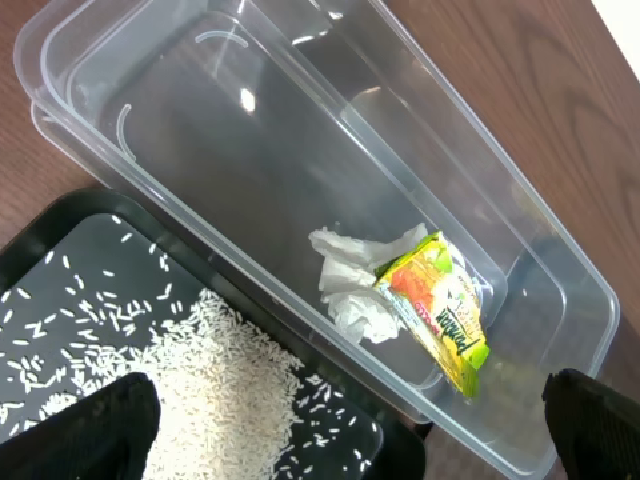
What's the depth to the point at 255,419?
Approx. 27.6 cm.
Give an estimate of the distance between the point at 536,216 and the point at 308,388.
Approx. 18.1 cm.
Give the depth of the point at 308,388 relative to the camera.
Approx. 29.0 cm.
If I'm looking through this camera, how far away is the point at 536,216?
Approx. 24.6 cm.
